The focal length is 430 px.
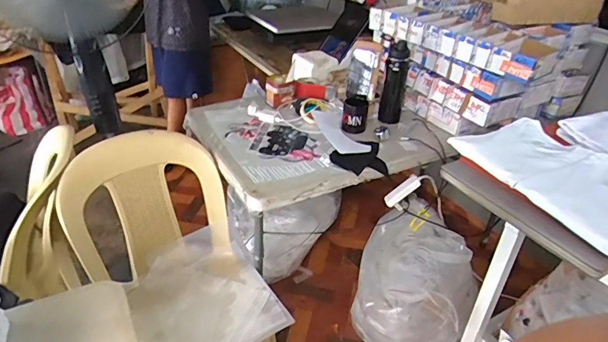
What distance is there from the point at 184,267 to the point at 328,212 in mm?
784

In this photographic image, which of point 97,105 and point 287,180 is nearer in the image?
point 287,180

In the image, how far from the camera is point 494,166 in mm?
1011

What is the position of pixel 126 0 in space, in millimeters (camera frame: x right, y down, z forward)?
(-921, -880, 2244)

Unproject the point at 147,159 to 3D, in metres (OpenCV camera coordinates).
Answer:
(-0.476, -0.035, 1.317)

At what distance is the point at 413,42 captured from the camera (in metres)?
1.548

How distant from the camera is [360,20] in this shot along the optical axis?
1781mm

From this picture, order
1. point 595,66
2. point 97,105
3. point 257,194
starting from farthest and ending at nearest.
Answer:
point 595,66, point 97,105, point 257,194

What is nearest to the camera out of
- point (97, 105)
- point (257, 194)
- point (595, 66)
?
point (257, 194)

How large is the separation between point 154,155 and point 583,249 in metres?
1.116

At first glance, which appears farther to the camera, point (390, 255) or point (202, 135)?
point (390, 255)

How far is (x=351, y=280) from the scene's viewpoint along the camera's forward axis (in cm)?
199.9

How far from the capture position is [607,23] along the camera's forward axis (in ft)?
5.128

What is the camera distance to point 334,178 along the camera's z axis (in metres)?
1.230

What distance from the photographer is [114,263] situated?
6.968ft

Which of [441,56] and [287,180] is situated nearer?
[287,180]

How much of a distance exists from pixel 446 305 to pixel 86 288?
1.024 metres

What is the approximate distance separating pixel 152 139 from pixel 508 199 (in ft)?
3.212

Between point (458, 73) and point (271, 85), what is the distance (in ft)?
2.138

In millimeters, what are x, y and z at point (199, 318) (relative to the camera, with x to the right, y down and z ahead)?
(-287, 408, 1197)

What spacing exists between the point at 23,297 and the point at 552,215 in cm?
139.8

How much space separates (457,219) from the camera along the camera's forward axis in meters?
2.293

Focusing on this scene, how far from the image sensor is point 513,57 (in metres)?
1.220
